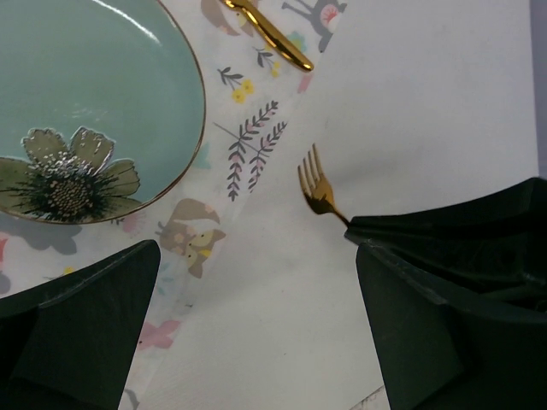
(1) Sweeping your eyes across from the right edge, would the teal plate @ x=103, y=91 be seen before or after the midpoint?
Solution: after
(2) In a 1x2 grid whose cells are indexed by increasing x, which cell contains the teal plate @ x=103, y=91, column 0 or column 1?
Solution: column 0
